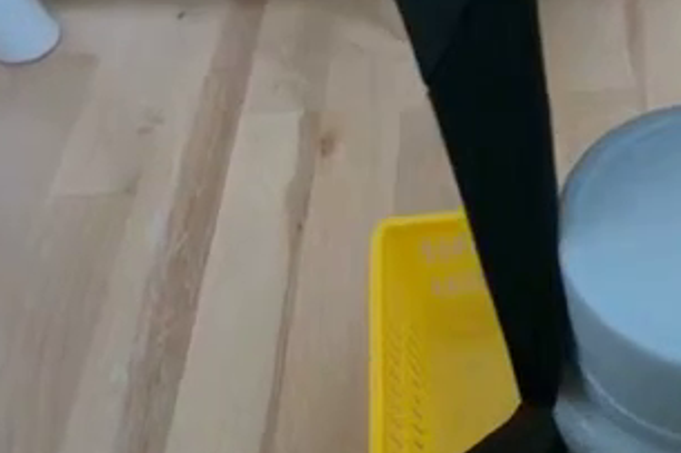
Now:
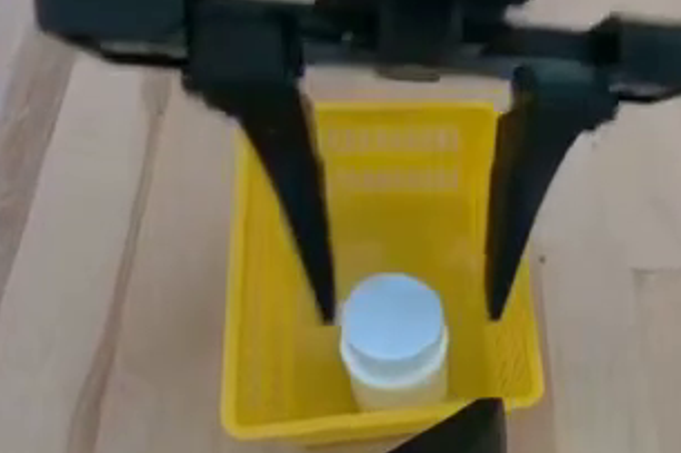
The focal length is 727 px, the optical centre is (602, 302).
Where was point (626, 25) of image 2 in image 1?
out of view
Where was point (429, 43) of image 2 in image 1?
moved
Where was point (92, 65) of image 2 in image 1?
[240, 187]
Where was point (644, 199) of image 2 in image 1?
out of view
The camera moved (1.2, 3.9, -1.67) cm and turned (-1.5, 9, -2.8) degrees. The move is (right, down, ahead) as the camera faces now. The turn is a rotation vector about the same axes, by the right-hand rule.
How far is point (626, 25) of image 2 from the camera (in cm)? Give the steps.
Same point in image 1: out of view, so can't triangulate
Estimated depth: about 21.5 cm
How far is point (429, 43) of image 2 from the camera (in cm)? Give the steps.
Same point in image 1: it moved, so can't triangulate
Estimated depth: about 21.3 cm
